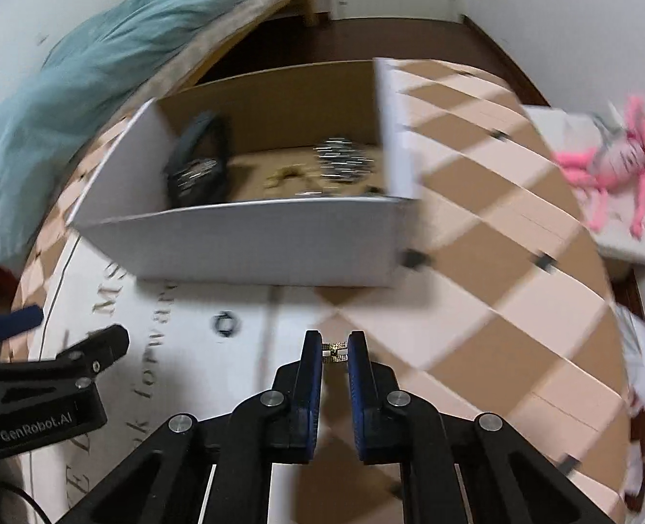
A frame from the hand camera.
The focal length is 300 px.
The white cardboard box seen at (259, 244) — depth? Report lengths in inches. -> 5.0 in.
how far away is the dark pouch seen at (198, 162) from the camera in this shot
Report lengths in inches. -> 9.0 in.
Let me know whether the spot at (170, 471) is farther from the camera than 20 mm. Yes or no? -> yes
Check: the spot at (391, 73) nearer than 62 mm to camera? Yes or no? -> no
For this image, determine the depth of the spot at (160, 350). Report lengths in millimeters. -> It's roughly 156 mm from the lens.
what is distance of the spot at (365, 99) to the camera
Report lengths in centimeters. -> Roughly 17.5 cm.
